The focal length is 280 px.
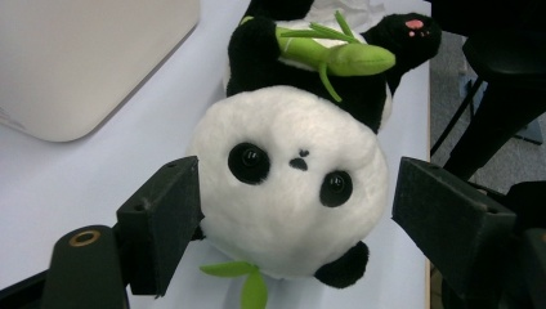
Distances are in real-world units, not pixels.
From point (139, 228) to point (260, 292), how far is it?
0.419 ft

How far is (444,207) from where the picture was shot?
0.253ft

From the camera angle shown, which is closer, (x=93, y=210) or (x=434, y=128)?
(x=93, y=210)

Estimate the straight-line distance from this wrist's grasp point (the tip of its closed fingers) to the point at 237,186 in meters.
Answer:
0.048

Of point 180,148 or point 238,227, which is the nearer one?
point 238,227

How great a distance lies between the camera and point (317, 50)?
0.180 m

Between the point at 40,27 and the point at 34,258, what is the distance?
0.541 ft

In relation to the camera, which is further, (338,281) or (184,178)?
(338,281)

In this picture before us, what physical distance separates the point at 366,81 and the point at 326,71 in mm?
28

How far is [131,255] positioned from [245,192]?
82 mm

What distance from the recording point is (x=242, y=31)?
187 millimetres

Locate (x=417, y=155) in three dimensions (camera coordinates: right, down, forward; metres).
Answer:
(0.151, 0.001, 0.287)

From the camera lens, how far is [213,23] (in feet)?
1.204

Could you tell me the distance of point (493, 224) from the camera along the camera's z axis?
6.5 cm

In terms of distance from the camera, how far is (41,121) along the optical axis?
21.9 cm

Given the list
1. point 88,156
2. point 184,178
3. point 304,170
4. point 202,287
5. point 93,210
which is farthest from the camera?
point 88,156

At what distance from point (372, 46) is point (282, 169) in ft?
0.256

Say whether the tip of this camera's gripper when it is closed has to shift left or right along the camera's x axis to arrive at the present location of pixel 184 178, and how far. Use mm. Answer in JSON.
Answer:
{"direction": "left", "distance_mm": 38}

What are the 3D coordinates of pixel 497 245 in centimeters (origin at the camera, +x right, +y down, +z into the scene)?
(5.4, 2.2, 6.6)

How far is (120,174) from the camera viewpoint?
9.75 inches

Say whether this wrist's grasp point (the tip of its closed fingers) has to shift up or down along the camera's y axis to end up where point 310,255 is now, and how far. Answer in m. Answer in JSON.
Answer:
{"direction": "down", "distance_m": 0.049}

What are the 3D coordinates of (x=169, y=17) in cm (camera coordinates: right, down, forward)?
(-11.0, -14.7, 29.7)

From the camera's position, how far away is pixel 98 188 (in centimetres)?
23.9

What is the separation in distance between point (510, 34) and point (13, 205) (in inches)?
22.90

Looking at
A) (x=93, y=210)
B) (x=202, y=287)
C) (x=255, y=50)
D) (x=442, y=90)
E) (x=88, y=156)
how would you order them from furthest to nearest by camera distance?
(x=442, y=90) → (x=88, y=156) → (x=93, y=210) → (x=202, y=287) → (x=255, y=50)

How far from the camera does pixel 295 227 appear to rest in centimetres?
14.4

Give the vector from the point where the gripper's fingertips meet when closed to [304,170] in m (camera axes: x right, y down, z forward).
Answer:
(0.006, 0.002, 0.031)
